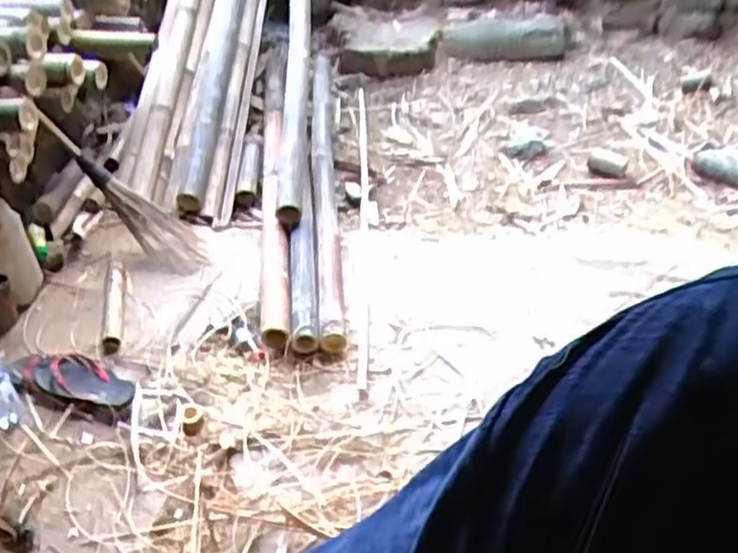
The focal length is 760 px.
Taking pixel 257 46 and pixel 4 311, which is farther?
pixel 257 46

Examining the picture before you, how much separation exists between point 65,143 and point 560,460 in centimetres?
197.1

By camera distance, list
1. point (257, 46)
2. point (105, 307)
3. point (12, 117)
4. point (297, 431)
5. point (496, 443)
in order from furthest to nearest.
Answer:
point (257, 46) → point (105, 307) → point (297, 431) → point (12, 117) → point (496, 443)

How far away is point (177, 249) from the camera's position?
2089 millimetres

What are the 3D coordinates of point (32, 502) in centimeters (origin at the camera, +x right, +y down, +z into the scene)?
(-69.1, 46.4, 153.3)

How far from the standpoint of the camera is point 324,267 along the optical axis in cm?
206.1

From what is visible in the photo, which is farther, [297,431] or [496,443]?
[297,431]

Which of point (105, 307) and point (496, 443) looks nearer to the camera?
point (496, 443)

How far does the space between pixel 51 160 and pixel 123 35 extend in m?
0.463

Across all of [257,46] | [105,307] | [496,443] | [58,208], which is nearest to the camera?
[496,443]

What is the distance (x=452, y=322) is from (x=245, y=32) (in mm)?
1204

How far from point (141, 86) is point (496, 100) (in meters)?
1.283

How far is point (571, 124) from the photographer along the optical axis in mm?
2793

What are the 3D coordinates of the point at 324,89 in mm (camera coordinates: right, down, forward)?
(-150, -636, 2584)

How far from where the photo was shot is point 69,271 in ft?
6.676

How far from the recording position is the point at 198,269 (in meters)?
2.080

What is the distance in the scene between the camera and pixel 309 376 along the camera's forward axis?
182.3 cm

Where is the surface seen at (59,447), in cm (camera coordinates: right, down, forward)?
(-66.9, 37.0, 162.1)

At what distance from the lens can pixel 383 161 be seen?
8.614 feet

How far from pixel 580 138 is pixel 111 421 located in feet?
5.967

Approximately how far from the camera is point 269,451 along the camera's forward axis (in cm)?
165.8

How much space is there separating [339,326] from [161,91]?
1068 millimetres

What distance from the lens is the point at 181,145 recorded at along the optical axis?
2305 mm
